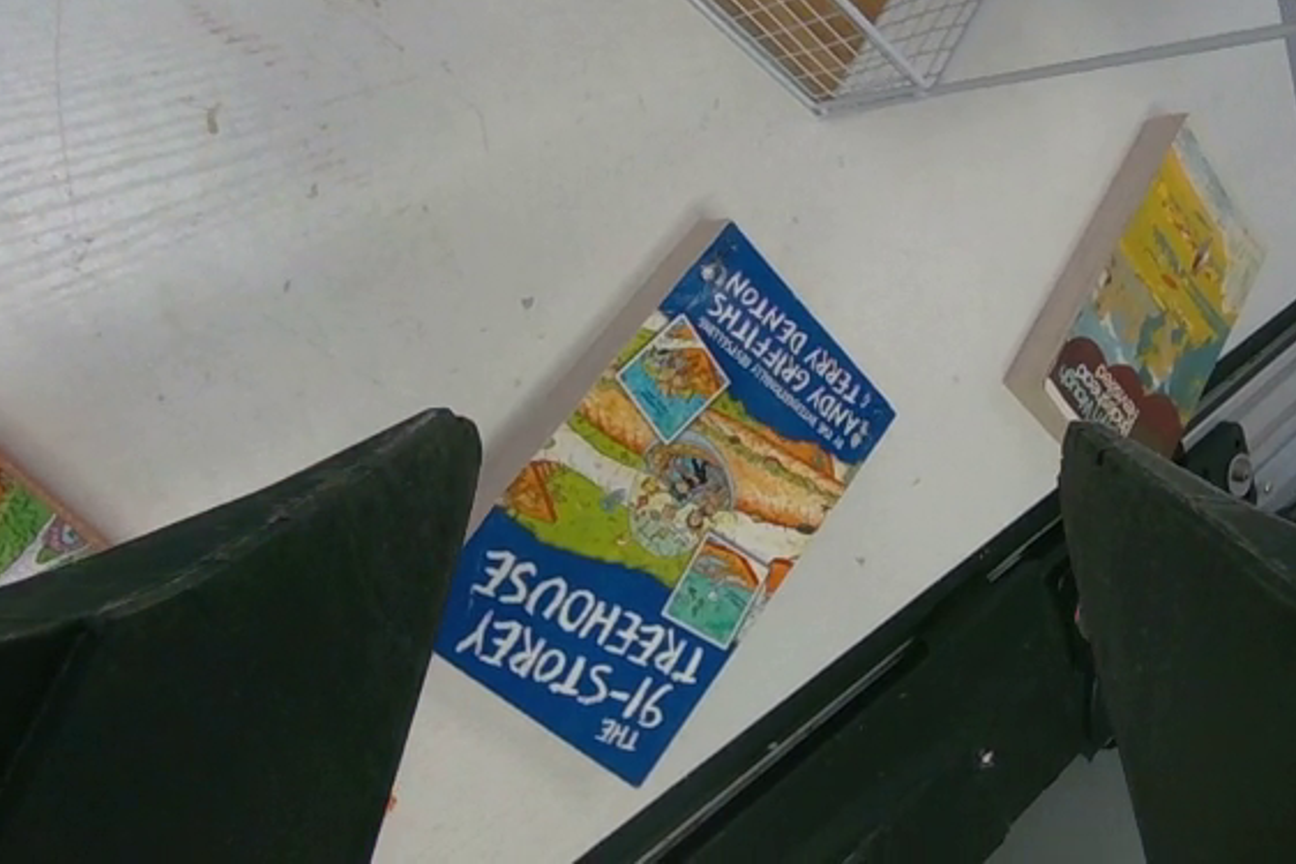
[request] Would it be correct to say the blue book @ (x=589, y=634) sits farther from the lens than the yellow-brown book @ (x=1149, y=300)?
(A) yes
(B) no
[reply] (B) no
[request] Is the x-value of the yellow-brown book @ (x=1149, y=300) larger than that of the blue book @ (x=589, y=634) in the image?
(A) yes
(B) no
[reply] (A) yes
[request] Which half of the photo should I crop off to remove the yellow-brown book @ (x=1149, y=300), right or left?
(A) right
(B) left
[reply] (A) right
